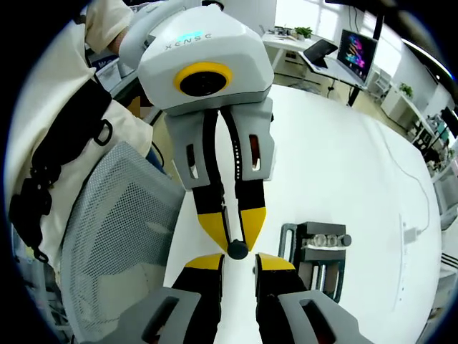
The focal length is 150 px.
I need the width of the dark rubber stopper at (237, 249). 1.7 cm.
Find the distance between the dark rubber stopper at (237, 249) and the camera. 12.1 cm.
